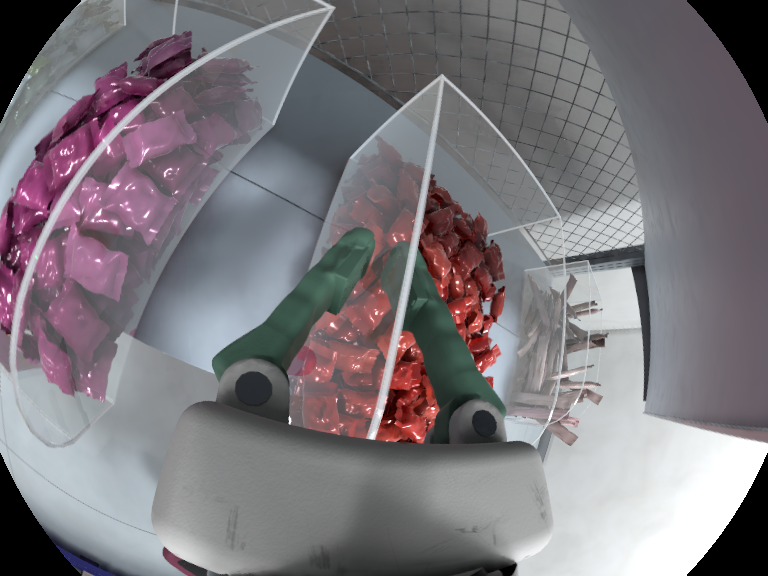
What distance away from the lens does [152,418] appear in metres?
0.340

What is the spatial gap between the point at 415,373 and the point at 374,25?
0.617 metres

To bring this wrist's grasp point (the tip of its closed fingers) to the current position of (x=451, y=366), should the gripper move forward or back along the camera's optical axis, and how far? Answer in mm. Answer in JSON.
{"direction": "back", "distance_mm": 52}

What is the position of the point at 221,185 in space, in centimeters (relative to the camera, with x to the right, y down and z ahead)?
(-15.7, -9.9, 19.4)

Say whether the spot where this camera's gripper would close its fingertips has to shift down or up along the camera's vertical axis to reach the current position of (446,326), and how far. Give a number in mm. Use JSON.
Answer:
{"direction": "down", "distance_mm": 32}

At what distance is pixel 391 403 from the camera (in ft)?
0.709

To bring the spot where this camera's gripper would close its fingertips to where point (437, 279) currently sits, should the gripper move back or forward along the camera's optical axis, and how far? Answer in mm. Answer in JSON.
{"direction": "forward", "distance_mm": 114}

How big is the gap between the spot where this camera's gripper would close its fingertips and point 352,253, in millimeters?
28

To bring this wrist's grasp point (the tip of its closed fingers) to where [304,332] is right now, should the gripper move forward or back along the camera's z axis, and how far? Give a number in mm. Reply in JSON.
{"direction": "back", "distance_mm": 55}

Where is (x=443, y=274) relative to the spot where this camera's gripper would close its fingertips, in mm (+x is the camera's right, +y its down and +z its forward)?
(58, 4, 94)

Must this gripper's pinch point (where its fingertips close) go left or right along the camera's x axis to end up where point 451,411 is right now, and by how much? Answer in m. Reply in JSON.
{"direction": "right", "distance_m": 0.024}

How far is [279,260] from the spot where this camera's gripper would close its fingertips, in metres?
0.133

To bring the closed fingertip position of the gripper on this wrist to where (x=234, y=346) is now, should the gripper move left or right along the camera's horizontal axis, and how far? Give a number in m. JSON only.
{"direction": "left", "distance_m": 0.038}

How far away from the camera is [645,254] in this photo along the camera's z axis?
374 millimetres

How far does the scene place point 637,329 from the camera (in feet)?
3.746

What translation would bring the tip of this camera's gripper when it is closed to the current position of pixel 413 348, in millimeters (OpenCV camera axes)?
(29, 69, 80)

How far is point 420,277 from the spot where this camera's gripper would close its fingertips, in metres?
0.032

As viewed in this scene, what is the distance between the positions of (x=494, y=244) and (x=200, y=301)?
0.344 meters

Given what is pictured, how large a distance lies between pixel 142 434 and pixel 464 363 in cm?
69.9

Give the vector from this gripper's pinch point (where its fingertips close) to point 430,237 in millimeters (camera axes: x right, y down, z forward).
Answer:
(48, -32, 103)
